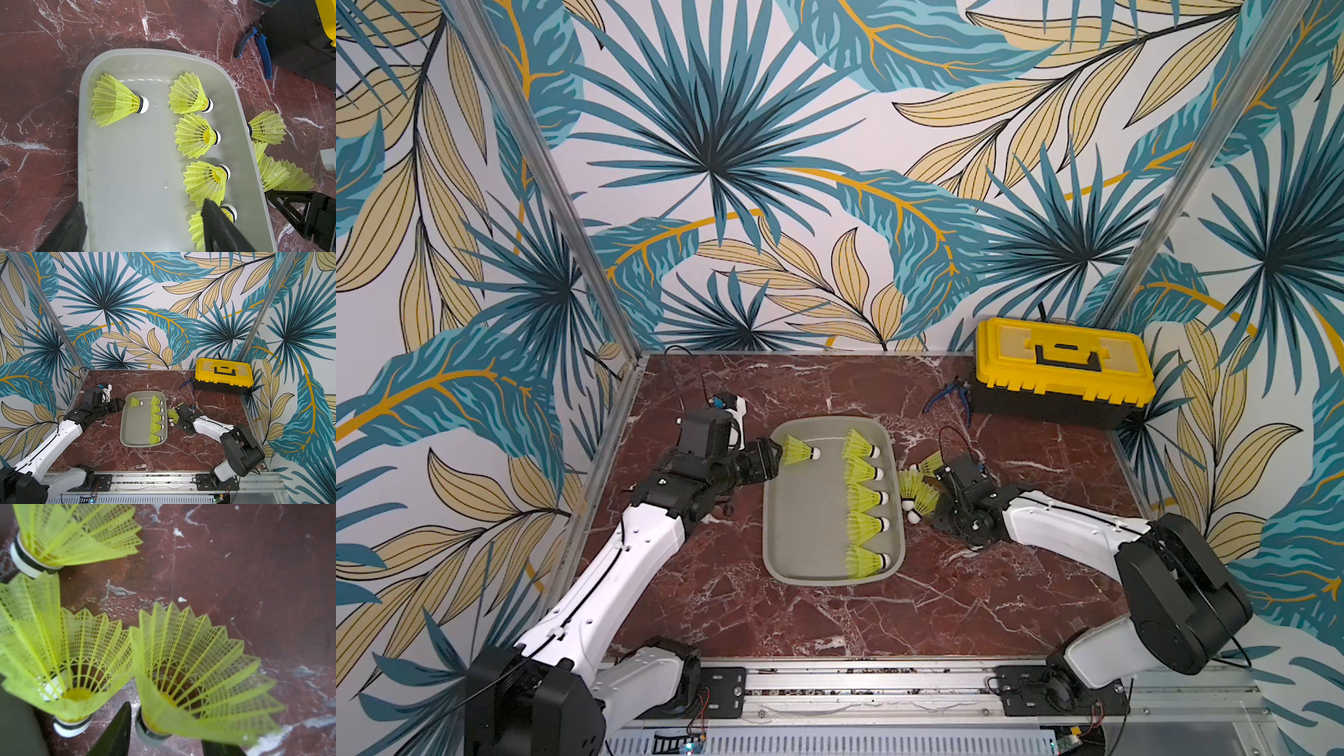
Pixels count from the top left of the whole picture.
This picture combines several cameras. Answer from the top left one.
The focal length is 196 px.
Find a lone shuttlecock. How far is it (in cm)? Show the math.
Position in the image: (116, 101)
Endpoints: (100, 126), (127, 87)
Size in pixels = √((127 - 100)² + (126 - 87)²) = 47 px
Physical size ≈ 5.9 cm
Distance from the camera = focal length · physical size / size in pixels = 196 · 5.9 / 47 = 24.6 cm
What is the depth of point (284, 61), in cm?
48.6
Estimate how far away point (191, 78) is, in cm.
31.6
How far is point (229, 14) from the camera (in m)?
0.495
